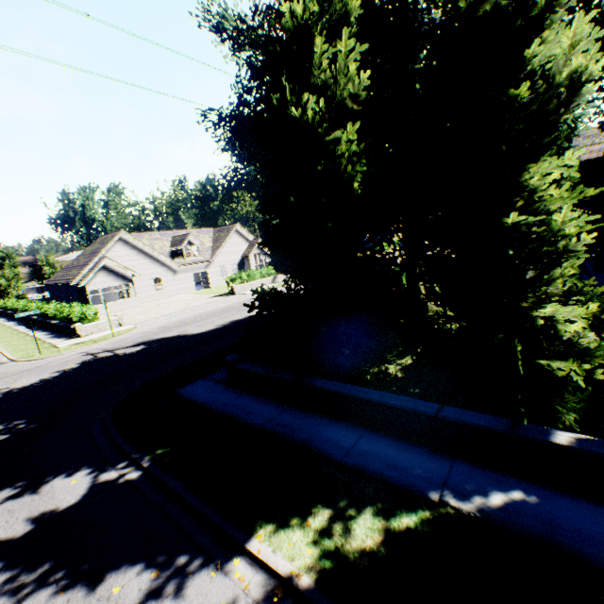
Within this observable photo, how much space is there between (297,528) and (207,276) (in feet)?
117

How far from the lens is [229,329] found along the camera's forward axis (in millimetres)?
16938

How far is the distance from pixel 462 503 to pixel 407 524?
96 cm

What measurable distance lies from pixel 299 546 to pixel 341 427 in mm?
2796

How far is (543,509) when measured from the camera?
14.3ft

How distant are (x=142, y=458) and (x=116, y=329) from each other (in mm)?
16800

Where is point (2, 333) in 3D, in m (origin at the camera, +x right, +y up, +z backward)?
(-25.46, -2.69, -25.66)

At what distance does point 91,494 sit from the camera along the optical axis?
6.04 meters

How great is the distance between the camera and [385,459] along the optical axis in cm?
572

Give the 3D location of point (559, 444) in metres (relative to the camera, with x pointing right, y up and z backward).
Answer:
(3.96, -2.19, -4.65)

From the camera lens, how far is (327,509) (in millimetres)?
4836

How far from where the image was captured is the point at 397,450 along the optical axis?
19.3 feet

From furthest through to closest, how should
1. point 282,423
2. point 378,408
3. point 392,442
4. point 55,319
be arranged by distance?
point 55,319 > point 282,423 > point 378,408 > point 392,442

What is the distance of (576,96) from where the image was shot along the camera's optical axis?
4.53 m

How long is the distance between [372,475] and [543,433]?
2.83m

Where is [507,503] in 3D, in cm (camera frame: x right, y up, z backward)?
(307, -301, -452)

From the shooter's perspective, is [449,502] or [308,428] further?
[308,428]

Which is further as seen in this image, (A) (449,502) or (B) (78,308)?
(B) (78,308)

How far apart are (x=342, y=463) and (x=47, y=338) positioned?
24121 millimetres

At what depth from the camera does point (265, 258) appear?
45.3 metres

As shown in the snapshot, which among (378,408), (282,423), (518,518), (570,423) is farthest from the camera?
(282,423)

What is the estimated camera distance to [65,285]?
97.2 feet

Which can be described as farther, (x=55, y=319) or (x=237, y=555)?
(x=55, y=319)
